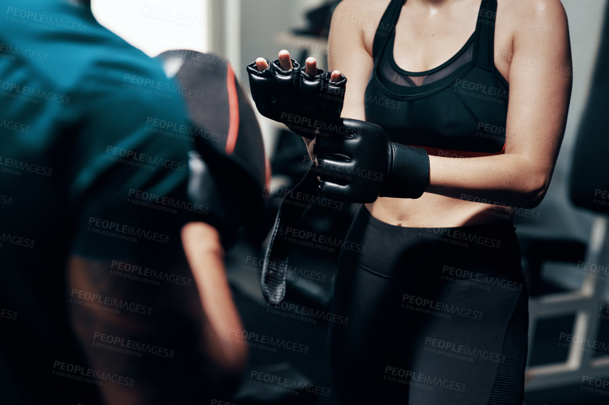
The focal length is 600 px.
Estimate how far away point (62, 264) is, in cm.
109.1
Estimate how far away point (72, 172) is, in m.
1.018
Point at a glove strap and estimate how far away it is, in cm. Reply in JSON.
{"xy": [281, 239], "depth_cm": 108.5}
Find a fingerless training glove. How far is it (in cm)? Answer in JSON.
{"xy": [368, 165], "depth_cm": 101.4}
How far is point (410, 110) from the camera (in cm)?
113.7
